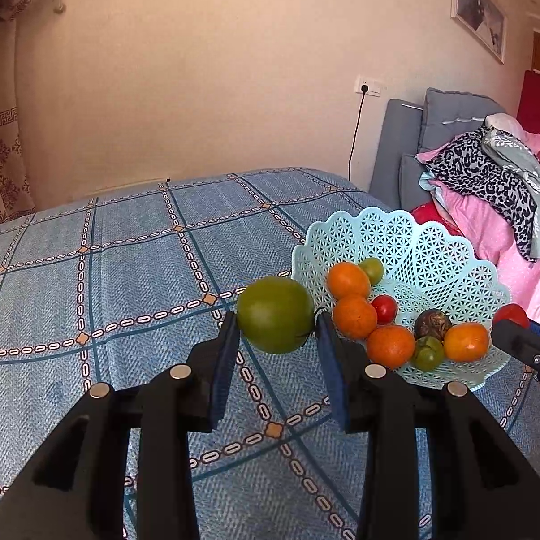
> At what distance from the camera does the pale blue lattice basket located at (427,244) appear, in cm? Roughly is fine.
28 centimetres
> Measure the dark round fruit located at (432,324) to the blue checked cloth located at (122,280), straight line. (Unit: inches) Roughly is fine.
12 inches
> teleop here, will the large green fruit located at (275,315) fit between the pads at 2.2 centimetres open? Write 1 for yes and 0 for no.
0
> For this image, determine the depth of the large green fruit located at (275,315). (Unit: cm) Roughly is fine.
11 centimetres
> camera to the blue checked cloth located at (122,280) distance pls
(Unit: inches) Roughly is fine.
10 inches
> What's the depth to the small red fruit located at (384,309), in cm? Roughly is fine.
22 centimetres
